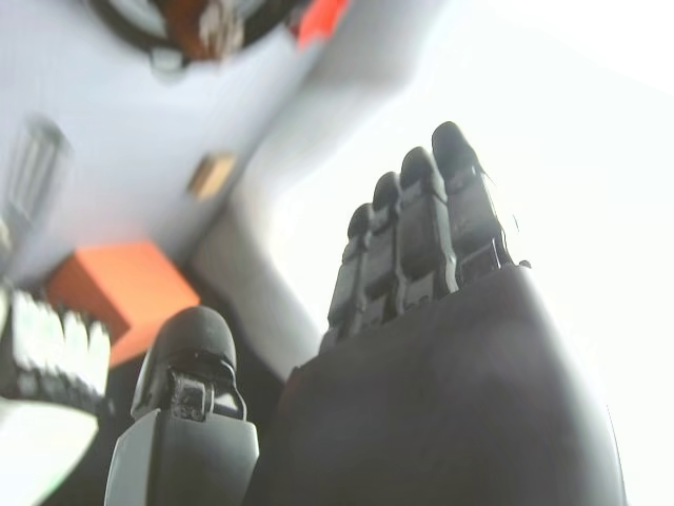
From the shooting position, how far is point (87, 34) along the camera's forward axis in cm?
19.0

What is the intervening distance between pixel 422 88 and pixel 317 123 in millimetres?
125

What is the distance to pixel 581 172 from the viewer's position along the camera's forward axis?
34.1 centimetres

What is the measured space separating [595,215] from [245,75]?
14.38 inches

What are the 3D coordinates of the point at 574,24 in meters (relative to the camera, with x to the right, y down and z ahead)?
(0.188, -0.214, 0.298)

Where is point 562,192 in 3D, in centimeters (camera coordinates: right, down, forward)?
(20.6, -7.8, 35.3)

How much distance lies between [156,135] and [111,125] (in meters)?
0.044

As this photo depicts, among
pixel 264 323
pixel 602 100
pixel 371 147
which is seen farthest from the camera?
pixel 264 323

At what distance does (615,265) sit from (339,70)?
35.8cm

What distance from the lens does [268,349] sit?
0.582 metres

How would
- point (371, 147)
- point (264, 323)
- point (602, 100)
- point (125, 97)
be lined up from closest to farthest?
point (125, 97) < point (602, 100) < point (371, 147) < point (264, 323)

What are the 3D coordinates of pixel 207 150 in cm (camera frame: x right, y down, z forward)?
(-16.0, -12.5, 36.5)

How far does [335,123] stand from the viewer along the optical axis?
39.7 cm

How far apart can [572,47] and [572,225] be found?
6.48 inches

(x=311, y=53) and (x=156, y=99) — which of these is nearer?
(x=156, y=99)

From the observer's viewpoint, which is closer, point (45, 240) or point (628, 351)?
point (45, 240)

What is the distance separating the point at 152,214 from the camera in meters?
0.387

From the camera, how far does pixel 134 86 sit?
0.789 ft

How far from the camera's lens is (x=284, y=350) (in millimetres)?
569

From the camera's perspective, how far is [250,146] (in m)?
0.418

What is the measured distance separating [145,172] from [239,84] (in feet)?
0.391

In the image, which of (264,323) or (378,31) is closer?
(378,31)

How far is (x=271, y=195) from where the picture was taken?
0.463m
